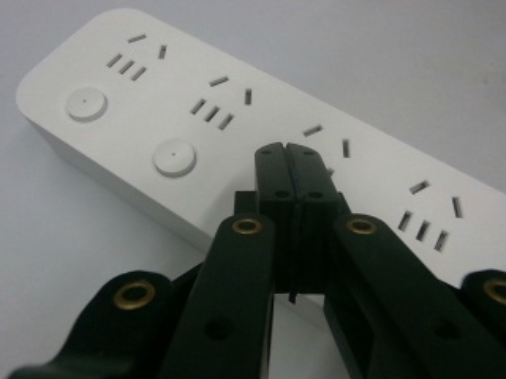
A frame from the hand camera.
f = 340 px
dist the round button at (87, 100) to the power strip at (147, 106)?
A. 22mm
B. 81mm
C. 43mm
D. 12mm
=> A
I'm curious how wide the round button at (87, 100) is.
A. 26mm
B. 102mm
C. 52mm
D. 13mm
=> D
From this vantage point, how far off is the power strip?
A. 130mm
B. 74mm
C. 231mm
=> A
